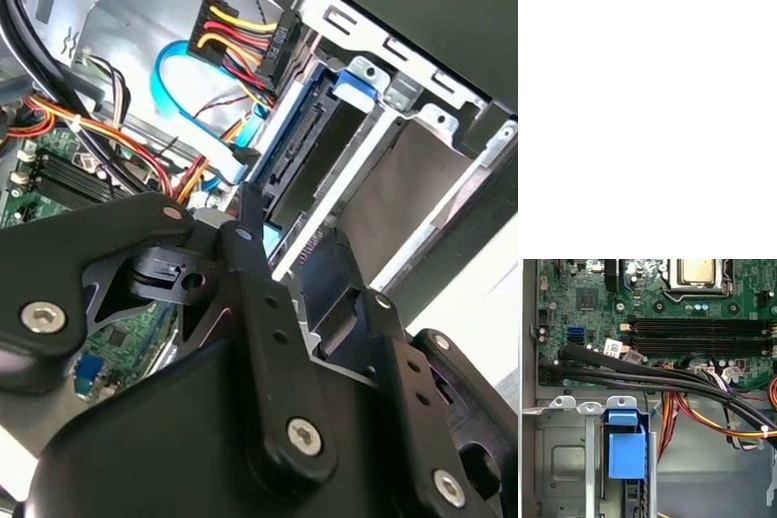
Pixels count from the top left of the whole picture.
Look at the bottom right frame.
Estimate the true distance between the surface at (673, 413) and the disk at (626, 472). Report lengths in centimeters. Best guess: 10.3 cm.
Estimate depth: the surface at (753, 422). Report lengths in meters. The depth is 0.281 m.
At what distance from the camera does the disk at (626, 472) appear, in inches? I'd say 7.7 in.
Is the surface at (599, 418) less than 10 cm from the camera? nope
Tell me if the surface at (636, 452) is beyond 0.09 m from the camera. yep
